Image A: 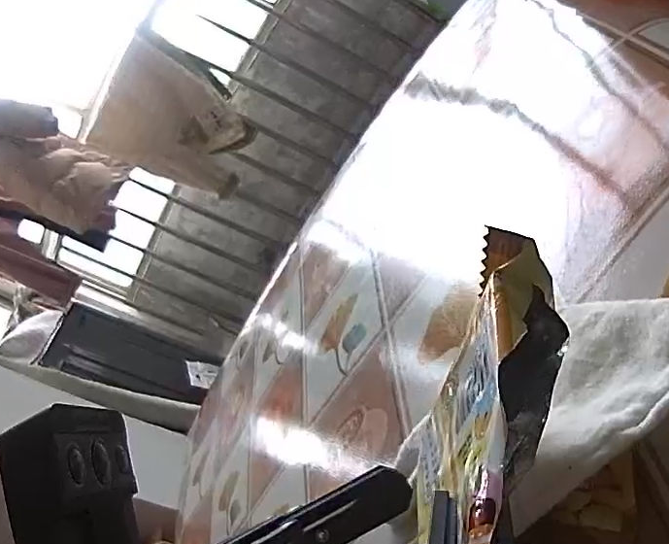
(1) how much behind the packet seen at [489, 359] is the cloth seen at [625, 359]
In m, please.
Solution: About 0.03m further away.
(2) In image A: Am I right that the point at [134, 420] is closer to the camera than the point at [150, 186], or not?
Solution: yes
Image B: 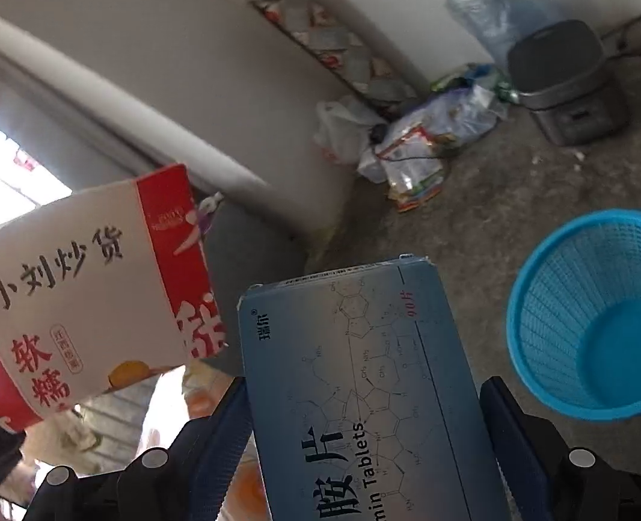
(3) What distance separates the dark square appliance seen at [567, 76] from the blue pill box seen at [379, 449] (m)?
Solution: ~0.75m
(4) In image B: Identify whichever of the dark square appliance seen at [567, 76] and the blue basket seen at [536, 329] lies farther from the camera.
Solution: The dark square appliance is more distant.
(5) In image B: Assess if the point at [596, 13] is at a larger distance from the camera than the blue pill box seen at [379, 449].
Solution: yes
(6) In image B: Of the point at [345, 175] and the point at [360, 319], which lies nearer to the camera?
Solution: The point at [360, 319] is in front.
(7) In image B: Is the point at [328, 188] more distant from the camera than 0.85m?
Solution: yes
